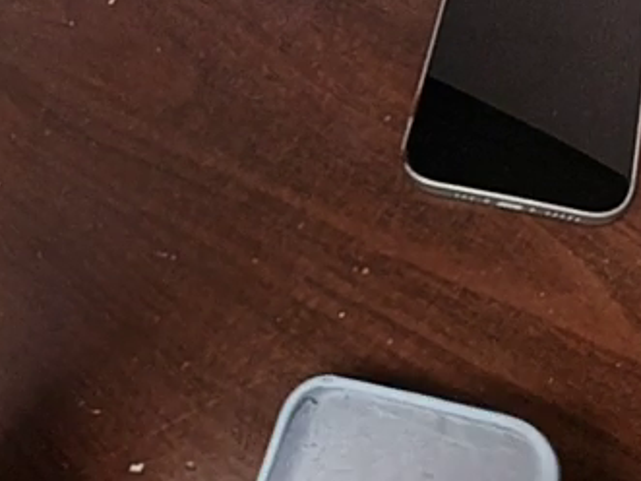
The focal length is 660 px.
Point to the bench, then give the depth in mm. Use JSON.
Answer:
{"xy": [109, 136], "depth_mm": 239}

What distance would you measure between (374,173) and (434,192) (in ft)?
0.067

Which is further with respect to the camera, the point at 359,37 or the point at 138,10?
the point at 138,10

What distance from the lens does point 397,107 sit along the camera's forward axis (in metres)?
0.212

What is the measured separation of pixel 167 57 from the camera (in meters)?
0.246

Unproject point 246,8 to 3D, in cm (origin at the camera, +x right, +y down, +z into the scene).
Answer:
(-2.9, -9.0, 24.5)

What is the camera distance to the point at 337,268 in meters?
0.197

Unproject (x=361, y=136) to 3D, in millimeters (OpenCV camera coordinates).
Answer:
(13, -34, 211)

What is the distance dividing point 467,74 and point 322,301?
86 mm

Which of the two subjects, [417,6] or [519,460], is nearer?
[519,460]

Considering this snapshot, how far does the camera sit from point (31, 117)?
0.837ft

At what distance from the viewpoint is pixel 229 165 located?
22.0 cm

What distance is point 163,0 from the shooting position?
10.20 inches

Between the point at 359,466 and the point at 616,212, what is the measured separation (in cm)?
10.3

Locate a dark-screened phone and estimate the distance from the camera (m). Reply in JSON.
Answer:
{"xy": [535, 30], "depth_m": 0.203}

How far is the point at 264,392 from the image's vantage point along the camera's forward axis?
0.189 m

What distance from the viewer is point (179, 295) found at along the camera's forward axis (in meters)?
0.207

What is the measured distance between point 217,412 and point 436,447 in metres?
0.066

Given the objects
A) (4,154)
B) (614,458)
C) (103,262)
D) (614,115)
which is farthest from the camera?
(4,154)
